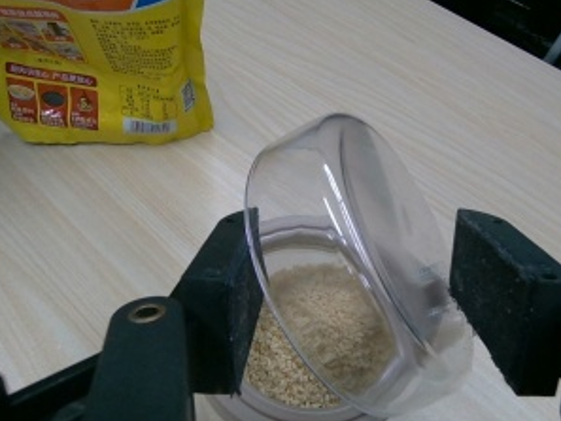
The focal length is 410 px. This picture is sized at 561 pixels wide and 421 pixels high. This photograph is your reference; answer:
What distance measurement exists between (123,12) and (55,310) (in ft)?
0.52

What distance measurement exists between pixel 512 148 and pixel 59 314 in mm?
362

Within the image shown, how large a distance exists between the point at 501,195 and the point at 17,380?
12.96 inches

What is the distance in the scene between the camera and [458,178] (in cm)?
31.7

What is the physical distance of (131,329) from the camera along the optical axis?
0.07 m

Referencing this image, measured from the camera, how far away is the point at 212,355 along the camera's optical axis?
0.08 m

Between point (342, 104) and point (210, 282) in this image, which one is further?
point (342, 104)

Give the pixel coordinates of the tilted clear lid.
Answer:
[348, 261]

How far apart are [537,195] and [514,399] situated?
17.4 cm

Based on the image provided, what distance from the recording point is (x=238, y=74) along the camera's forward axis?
0.37 metres

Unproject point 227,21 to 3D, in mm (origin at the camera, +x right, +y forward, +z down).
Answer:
(-52, 416, -188)

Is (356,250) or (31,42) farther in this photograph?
(31,42)

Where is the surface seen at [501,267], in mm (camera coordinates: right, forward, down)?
(43, 76, 11)

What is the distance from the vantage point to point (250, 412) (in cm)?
11.8

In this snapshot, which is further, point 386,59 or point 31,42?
point 386,59

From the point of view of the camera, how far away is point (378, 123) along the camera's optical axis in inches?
13.66

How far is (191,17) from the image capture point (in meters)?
0.24

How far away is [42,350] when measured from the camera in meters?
0.21
